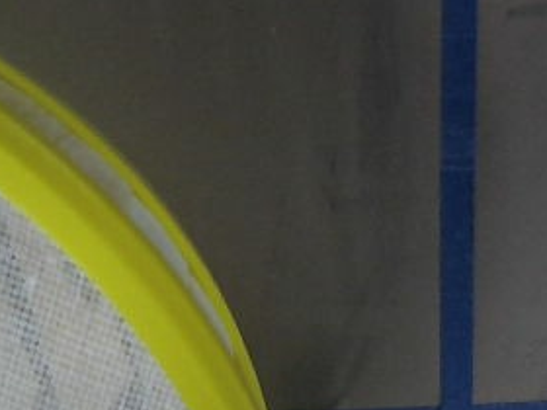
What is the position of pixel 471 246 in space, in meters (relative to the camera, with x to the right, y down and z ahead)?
(0.058, 0.013, 0.268)

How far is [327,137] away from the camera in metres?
0.261

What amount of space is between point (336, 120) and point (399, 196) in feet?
0.094

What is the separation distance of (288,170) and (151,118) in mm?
42

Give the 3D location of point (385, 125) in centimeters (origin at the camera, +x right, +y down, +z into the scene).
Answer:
(3.2, -2.2, 26.2)

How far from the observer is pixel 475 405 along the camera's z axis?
0.900 ft

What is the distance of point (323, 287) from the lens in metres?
0.267

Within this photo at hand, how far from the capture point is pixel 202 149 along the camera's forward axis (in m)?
0.260

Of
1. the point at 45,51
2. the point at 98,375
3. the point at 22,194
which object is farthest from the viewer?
the point at 45,51

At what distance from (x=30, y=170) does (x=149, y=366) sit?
4.7cm

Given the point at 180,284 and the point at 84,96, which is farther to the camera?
the point at 84,96

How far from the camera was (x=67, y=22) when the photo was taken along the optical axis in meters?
0.253

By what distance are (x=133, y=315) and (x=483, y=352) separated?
18.0cm

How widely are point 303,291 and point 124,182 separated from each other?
144mm

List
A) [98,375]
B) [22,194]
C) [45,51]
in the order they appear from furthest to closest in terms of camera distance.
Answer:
[45,51]
[98,375]
[22,194]

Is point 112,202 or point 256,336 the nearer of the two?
point 112,202

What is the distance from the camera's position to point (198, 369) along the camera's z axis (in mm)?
116

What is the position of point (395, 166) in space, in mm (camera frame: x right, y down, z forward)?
(35, -11, 264)

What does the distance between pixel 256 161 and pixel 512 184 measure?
0.074m

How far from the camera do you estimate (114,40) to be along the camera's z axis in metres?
0.254

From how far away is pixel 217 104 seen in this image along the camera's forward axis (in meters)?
0.258

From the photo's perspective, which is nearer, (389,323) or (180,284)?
(180,284)

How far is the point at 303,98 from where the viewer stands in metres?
0.260
